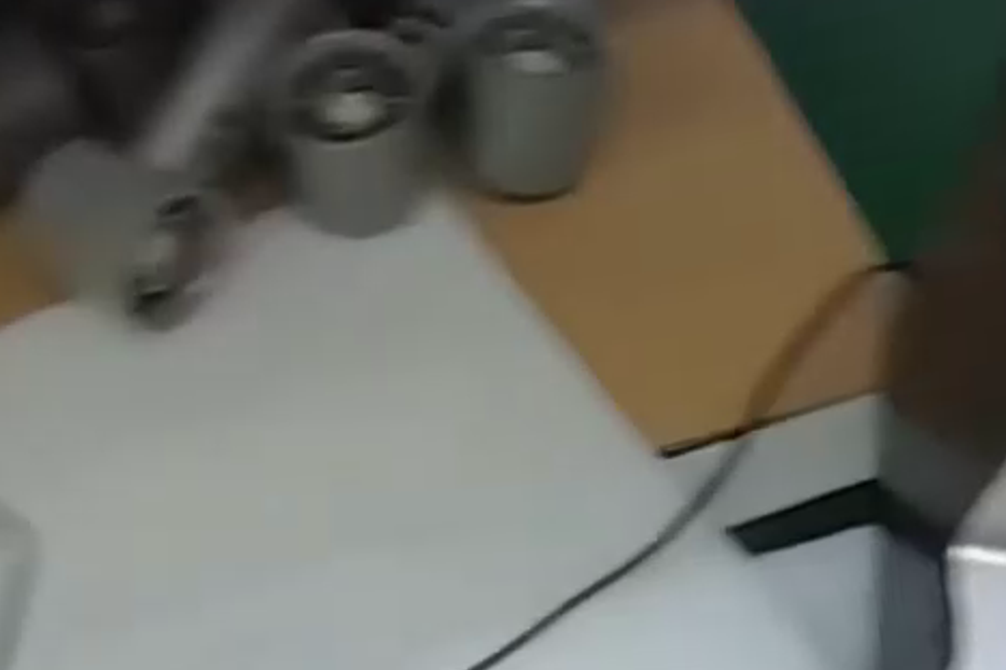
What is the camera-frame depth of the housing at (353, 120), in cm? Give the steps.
Edges: (353, 29), (353, 237)
True size across the view ≈ 8.0 cm
Apparent size = 237 - 29 = 208 px
Focal length ≈ 1260 px
Depth = focal length × true size / apparent size = 1260 × 8.0 / 208 = 48.5 cm
